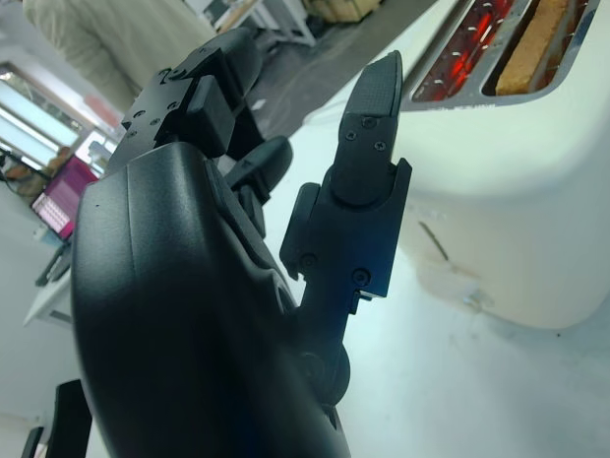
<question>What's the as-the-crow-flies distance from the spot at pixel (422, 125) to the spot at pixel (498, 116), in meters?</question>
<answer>around 0.031 m</answer>
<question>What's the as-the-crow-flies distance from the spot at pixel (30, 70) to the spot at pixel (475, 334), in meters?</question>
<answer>around 4.492 m</answer>
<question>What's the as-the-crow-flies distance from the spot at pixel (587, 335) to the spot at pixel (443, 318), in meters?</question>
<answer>around 0.082 m</answer>
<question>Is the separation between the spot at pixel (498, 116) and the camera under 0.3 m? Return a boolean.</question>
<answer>true</answer>
